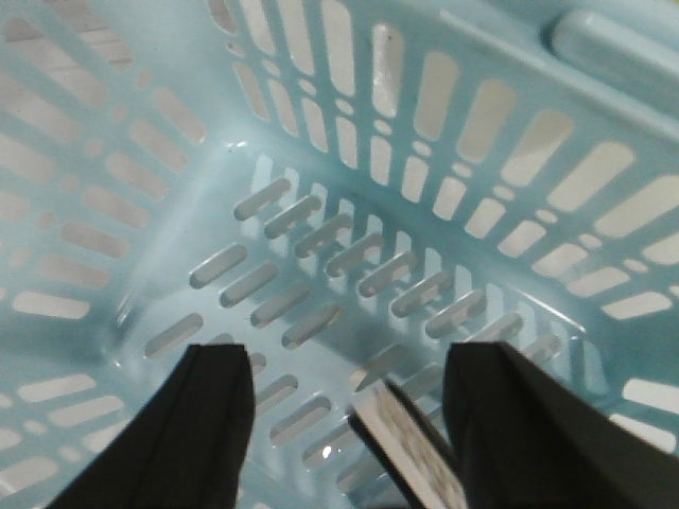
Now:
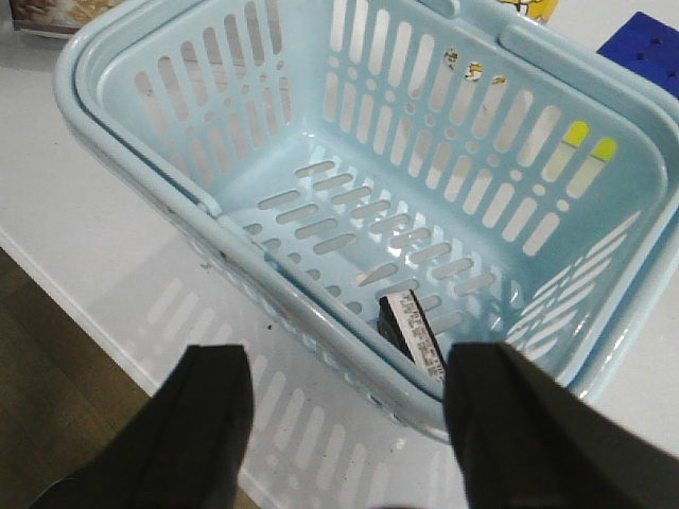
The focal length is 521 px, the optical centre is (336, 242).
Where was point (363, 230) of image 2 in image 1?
[349, 295]
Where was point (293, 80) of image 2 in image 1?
[181, 89]
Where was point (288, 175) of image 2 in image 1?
[224, 219]
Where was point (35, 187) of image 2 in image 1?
out of view
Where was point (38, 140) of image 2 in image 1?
out of view
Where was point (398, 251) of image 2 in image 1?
[405, 322]
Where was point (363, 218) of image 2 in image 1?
[346, 274]
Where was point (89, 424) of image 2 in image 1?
hidden
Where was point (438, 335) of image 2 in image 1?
hidden
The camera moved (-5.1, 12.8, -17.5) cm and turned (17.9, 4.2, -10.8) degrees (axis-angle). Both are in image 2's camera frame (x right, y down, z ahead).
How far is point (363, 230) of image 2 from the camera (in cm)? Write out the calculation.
Same point in image 1: (349, 295)
Lens distortion: small
Corrected for the turn = (349, 295) rotated by (-17.9, -4.2, 10.8) degrees = (283, 468)
Disparity in y = 468 - 230 = 238 px
Pixels from centre = 468 - 242 = 226 px
Depth = (focal length × move down - pixels from centre × move ahead) / disparity = (521 × 12.8 - 226 × (-17.5)) / 238 = (6668.8 - (-3955)) / 238 = 10623.8 / 238 = 44.6 cm
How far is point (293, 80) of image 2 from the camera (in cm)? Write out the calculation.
Same point in image 1: (181, 89)
Lens distortion: small
Corrected for the turn = (181, 89) rotated by (-17.9, -4.2, 10.8) degrees = (163, 225)
Disparity in y = 225 - 80 = 145 px
Pixels from centre = 225 - 242 = -17 px
Depth = (focal length × move down - pixels from centre × move ahead) / disparity = (521 × 12.8 - (-17) × (-17.5)) / 145 = (6668.8 - 297.5) / 145 = 6371.3 / 145 = 43.9 cm
